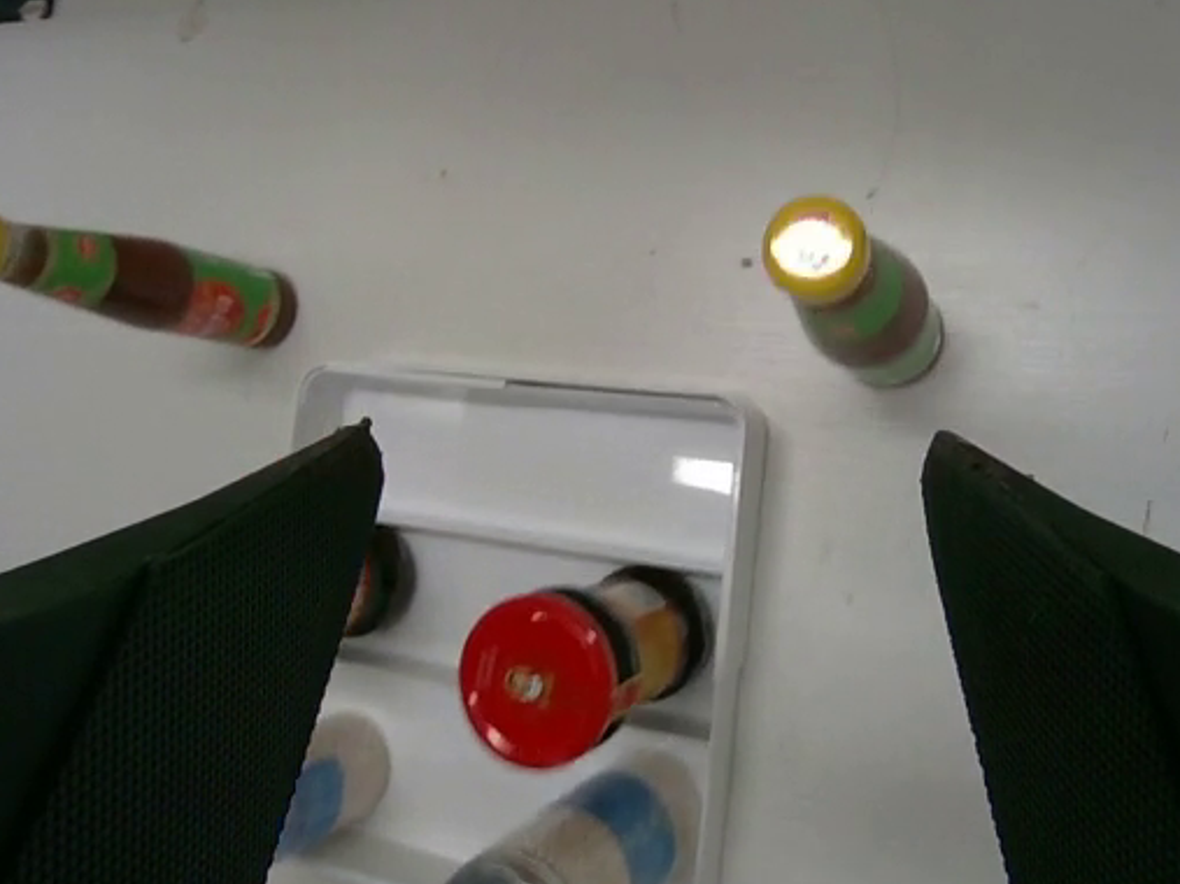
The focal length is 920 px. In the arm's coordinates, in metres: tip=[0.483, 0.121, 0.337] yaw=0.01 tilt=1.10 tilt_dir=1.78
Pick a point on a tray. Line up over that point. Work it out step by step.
Tray: at (529, 485)
Going straight down, the gripper lands at: (902, 491)
Offset right in the image: about -0.203 m
Offset up in the image: about 0.003 m
Image right, in the arm's axes = (cos(yaw), sin(yaw)) = (cos(0.01), sin(0.01)) = (1.000, 0.010)
Image up, in the arm's axes = (-sin(yaw), cos(yaw)) = (-0.010, 1.000)
Move = offset right * image right + offset up * image up = -0.203 * (1.000, 0.010) + 0.003 * (-0.010, 1.000) = (-0.203, 0.001) m
Goal = tip + move = (0.483, 0.121) + (-0.203, 0.001) = (0.280, 0.122) m
Distance to move = sqrt((-0.203)^2 + 0.001^2) = 0.203 m
Lined up to begin with (within 0.02 m)? 0.203 >= 0.02, so no
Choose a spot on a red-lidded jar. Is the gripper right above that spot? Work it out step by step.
Red-lidded jar: at (559, 664)
Going straight down, the gripper lands at: (902, 491)
Offset right in the image: about -0.113 m
Offset up in the image: about -0.068 m
Image right, in the arm's axes = (cos(yaw), sin(yaw)) = (cos(0.01), sin(0.01)) = (1.000, 0.010)
Image up, in the arm's axes = (-sin(yaw), cos(yaw)) = (-0.010, 1.000)
Move = offset right * image right + offset up * image up = -0.113 * (1.000, 0.010) + (-0.068) * (-0.010, 1.000) = (-0.112, -0.069) m
Goal = tip + move = (0.483, 0.121) + (-0.112, -0.069) = (0.371, 0.052) m
Distance to move = sqrt((-0.112)^2 + (-0.069)^2) = 0.132 m
Lined up (within 0.02 m)? 0.132 >= 0.02, so no
